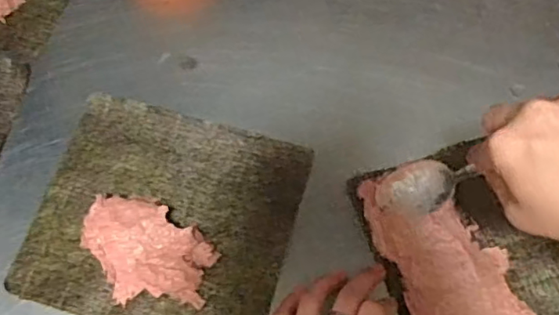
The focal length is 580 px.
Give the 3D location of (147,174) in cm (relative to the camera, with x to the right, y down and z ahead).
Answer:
(-11.0, 1.4, 47.1)

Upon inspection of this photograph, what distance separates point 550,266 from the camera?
46.1 centimetres

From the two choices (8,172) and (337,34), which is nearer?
(8,172)

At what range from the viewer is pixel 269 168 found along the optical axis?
0.48 m

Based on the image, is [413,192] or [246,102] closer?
[413,192]

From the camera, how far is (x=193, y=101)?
50.3cm

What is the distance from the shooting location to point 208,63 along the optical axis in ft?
1.73

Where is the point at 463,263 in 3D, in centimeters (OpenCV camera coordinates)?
(13.2, 7.8, 44.4)

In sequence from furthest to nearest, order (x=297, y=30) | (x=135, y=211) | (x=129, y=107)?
(x=297, y=30) → (x=129, y=107) → (x=135, y=211)

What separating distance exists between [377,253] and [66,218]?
9.75 inches

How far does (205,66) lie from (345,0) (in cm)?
15.2

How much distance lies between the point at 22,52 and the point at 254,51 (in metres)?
0.21

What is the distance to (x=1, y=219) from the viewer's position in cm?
44.1

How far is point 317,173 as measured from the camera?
0.48 meters

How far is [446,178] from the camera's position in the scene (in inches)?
16.91

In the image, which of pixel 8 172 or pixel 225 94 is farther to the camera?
pixel 225 94

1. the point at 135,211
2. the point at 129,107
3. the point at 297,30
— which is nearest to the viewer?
the point at 135,211

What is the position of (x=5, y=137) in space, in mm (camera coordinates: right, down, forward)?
(-238, -18, 476)

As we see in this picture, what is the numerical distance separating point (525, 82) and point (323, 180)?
0.638ft

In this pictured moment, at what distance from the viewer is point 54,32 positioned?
0.53 metres

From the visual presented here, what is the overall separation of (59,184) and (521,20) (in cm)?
43.6

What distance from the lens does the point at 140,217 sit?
42.5cm

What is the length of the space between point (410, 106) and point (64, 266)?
12.77 inches
